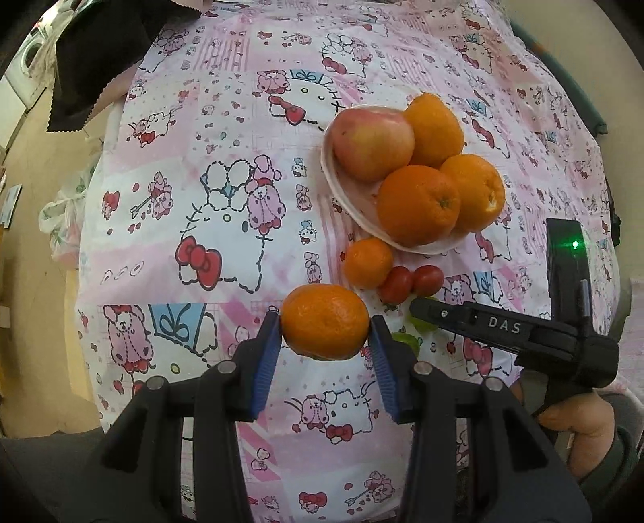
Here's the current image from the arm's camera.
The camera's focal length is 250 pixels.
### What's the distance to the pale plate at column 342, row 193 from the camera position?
22.9 cm

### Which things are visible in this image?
The image shows a black gripper, orange citrus fruits, an apple, small red tomato-like items, small green items, a pale plate, a patterned tablecloth and part of a person's hand.

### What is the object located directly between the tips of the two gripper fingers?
An orange citrus fruit

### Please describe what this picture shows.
A black two-fingered gripper reaches toward an orange piece of fruit on a table covered with a pink and white cartoon-patterned cloth, where more fruit lies nearby and on a plate.

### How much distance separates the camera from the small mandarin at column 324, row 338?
10.8 cm

